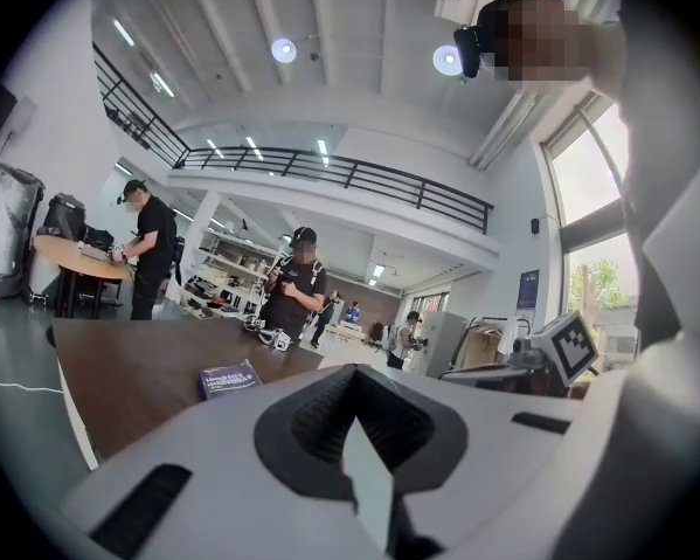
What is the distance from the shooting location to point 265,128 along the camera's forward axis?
4.328m

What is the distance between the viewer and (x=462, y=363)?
5.854 ft

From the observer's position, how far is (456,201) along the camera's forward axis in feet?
8.909

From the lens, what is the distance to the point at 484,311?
2.259 meters

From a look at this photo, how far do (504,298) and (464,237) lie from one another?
3.370 ft

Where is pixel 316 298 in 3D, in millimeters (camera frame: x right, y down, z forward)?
(-270, 150, 1389)

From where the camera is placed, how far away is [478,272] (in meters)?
2.696

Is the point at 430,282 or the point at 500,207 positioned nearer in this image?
the point at 500,207

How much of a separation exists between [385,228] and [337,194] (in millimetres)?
893

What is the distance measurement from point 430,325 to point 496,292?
131.7 centimetres

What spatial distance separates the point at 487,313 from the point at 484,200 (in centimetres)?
213.3

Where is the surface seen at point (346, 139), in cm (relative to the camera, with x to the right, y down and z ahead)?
(-7.7, -293.0, 311.1)

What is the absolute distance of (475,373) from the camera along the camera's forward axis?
18.1 cm

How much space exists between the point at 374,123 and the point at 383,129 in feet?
0.764

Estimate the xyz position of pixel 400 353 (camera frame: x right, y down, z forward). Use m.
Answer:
(0.863, 1.273, 2.864)

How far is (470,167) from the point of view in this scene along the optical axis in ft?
9.275

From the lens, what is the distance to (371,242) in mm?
3788

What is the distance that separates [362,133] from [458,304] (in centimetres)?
403.2

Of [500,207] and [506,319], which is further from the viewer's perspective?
[500,207]

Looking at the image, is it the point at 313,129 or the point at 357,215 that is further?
the point at 313,129

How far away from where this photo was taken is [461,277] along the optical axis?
3280mm

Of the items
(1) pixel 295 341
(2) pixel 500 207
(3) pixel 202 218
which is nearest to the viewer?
(1) pixel 295 341

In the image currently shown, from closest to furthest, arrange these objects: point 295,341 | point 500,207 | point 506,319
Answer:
1. point 295,341
2. point 506,319
3. point 500,207
